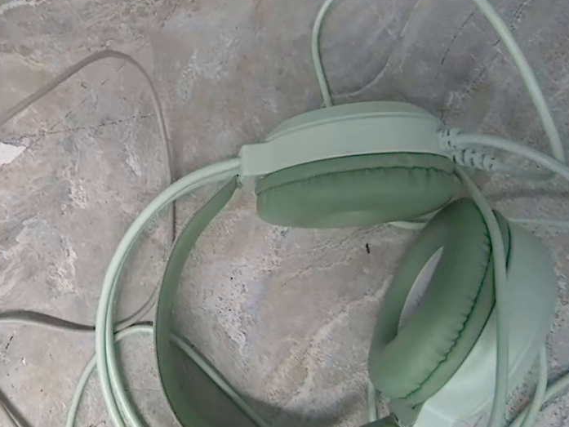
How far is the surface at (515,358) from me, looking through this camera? around 0.266 m
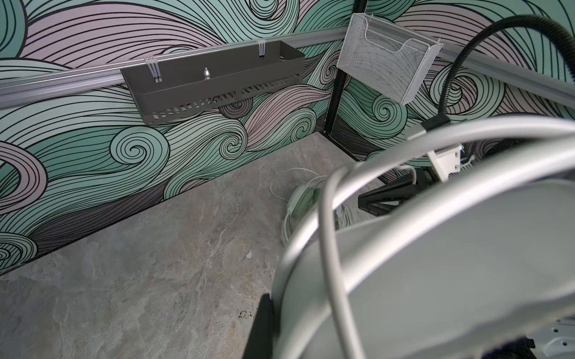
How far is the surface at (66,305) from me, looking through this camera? around 0.478 m
